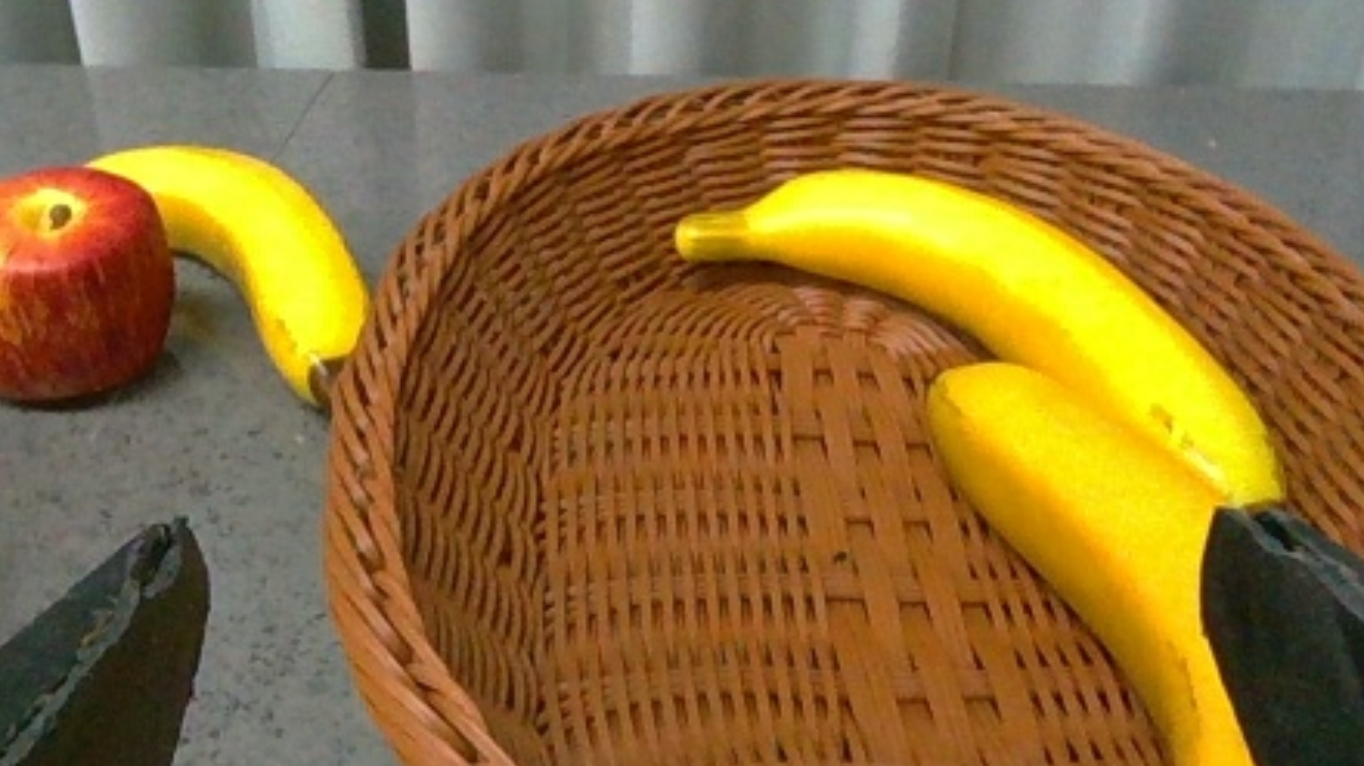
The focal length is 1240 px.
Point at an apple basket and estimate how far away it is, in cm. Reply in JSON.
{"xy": [767, 733], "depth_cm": 26.5}
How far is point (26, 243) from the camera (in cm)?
36.2
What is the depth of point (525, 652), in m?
0.279
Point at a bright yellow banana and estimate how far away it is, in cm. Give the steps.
Location: (925, 240)
Opposite edges: (767, 195), (1255, 410)
Size in the image = √((1255 − 767)² + (410 − 195)²) = 533 px
True size ≈ 15.6 cm
Distance from the camera = focal length × true size ÷ size in the image = 1240 × 15.6 ÷ 533 = 36.3 cm
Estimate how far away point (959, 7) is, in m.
0.652
